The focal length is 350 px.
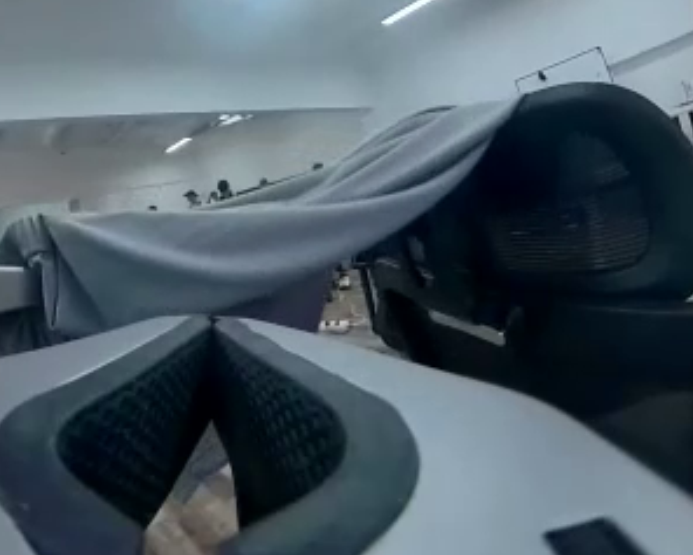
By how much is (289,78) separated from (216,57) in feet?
3.852

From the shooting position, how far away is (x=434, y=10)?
4386 mm

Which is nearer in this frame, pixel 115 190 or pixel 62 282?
pixel 62 282

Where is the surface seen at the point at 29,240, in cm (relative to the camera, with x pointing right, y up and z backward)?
(-19.4, 0.8, -16.6)

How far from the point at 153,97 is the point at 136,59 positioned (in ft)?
1.512

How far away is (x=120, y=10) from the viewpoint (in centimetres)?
242.7

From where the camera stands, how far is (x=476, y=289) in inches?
13.00

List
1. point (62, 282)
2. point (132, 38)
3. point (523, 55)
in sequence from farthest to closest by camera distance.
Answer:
1. point (523, 55)
2. point (132, 38)
3. point (62, 282)

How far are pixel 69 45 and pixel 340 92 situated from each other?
3973 mm

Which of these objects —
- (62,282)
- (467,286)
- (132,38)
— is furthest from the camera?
(132,38)

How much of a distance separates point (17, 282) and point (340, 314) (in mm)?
3145

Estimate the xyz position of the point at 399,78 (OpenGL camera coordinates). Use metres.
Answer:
(0.996, 2.983, -5.155)

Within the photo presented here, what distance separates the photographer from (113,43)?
2.469m

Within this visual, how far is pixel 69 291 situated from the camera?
17.8 cm

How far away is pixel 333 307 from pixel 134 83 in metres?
3.016

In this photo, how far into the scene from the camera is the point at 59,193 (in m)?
4.882

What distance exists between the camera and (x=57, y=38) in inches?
79.60

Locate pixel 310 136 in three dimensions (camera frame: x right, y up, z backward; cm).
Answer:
(-53.1, 235.0, -578.5)

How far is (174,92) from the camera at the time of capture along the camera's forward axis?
308.9cm

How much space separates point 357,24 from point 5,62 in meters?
4.968

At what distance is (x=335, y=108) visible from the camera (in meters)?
5.067

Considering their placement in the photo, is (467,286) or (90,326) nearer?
(90,326)
